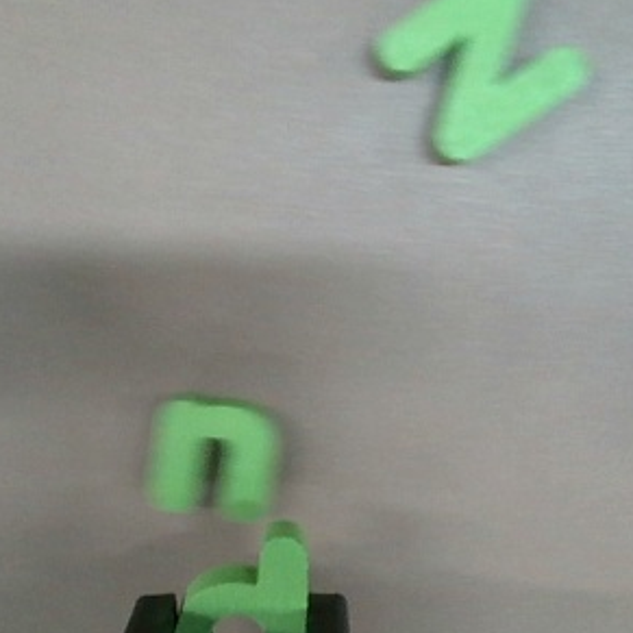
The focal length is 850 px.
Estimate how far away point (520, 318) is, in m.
0.172
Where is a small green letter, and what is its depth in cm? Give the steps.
Location: (270, 592)
Edge pixels: (183, 611), (305, 611)
Apparent size = 305 - 183 = 122 px
Physical size ~ 2.1 cm
Distance from the camera = focal length * physical size / apparent size = 850 * 2.1 / 122 = 14.6 cm
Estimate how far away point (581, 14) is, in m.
0.164
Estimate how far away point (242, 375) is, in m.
0.174
